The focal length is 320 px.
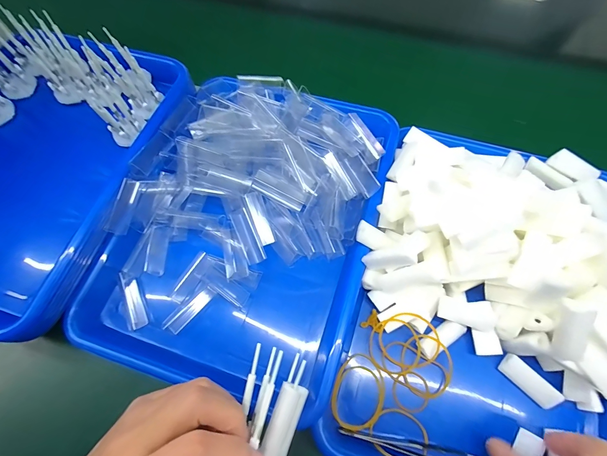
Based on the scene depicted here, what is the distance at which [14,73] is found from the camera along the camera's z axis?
0.373 metres

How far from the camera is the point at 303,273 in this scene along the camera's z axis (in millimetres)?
321

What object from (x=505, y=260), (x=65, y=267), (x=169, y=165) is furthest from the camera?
(x=169, y=165)

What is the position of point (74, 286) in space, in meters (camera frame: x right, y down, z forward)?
(-0.212, 0.054, 0.293)

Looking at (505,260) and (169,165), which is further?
(169,165)

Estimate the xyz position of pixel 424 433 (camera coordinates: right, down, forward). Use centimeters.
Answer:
(10.1, 17.1, 26.5)

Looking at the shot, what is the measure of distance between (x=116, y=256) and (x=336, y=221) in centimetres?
22.6

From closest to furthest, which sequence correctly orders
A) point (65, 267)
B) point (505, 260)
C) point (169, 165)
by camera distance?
1. point (505, 260)
2. point (65, 267)
3. point (169, 165)

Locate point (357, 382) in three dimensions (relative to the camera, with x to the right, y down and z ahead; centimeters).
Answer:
(4.8, 13.8, 28.3)

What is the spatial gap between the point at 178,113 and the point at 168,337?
0.242 meters

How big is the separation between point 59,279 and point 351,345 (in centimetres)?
27.1

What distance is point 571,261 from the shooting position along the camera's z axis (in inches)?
9.58

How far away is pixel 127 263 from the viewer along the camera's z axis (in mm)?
320

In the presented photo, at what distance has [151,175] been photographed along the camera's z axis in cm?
33.2

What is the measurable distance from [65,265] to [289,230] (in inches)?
8.19

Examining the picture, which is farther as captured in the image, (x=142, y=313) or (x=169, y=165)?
(x=169, y=165)

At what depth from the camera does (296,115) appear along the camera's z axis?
33.8 centimetres

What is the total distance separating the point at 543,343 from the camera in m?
0.249

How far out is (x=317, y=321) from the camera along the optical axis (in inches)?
11.94

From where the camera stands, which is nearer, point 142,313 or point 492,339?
point 492,339

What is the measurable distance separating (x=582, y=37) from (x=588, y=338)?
2.734 meters

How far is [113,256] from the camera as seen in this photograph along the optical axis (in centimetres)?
31.6

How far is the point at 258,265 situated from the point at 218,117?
0.165 meters
